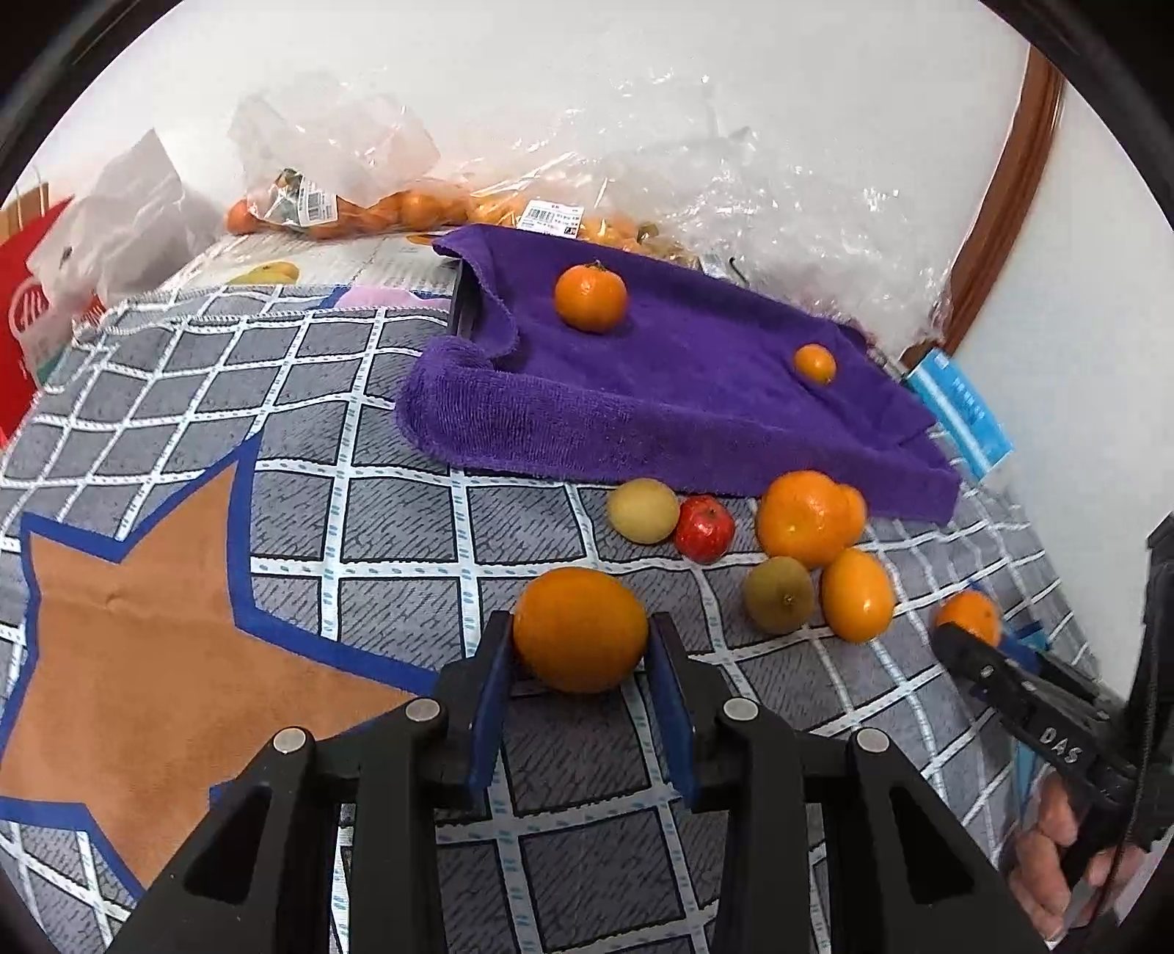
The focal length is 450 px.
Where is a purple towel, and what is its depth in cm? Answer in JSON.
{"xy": [660, 388], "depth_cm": 23.0}
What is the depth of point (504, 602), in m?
0.130
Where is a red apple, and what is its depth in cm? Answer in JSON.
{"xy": [704, 529], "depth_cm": 15.6}
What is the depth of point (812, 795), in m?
0.061
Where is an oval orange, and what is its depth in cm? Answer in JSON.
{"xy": [857, 595], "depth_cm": 14.8}
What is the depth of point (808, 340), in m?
0.343
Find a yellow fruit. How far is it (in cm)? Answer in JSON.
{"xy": [644, 511], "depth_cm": 15.3}
